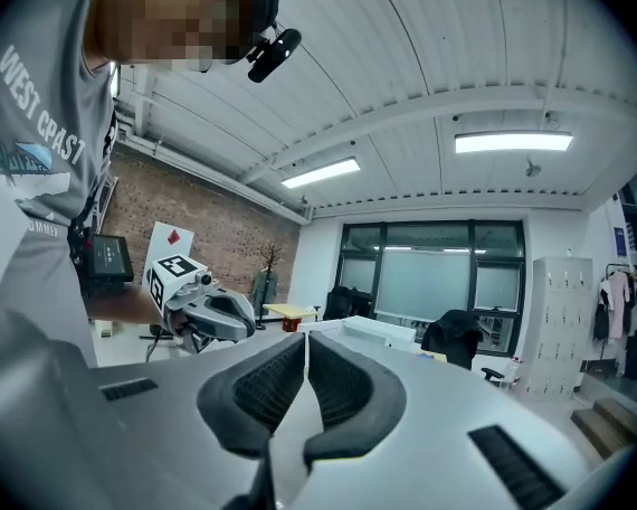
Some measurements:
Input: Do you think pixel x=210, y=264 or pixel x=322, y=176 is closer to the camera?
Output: pixel x=322, y=176
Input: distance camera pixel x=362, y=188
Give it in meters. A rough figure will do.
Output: 2.9 m
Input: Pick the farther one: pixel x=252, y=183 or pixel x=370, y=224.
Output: pixel x=370, y=224
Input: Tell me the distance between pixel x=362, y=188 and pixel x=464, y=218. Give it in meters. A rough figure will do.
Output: 2.0 m
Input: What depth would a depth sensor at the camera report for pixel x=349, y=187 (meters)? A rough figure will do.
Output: 3.0 m
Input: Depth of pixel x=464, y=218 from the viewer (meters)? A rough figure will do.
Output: 2.5 m
